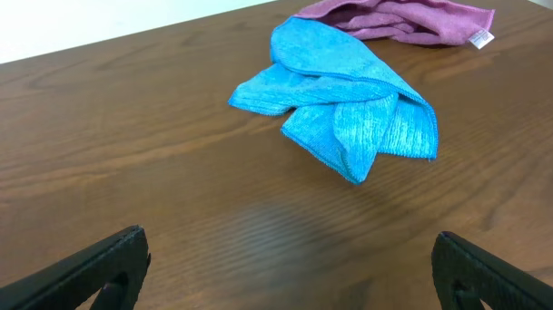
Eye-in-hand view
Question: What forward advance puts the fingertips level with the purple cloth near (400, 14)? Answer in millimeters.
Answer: 367 mm or so.

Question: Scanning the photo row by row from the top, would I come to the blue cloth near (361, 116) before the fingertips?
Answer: Yes.

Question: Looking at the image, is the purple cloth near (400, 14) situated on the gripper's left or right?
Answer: For the purple cloth near (400, 14), it's right.

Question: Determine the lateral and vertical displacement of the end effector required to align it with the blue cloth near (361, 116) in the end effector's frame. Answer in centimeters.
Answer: To center the blue cloth near (361, 116) on the tool axis, the gripper moves 7.1 cm to the right and 2.3 cm down.

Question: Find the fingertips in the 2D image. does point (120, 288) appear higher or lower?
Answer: Point (120, 288) is lower in the 2D image.

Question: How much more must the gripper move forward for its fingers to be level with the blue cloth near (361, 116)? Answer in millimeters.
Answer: About 205 mm.

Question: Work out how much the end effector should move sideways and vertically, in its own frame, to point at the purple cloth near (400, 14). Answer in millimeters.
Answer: It's 152 mm to the right and 67 mm up.

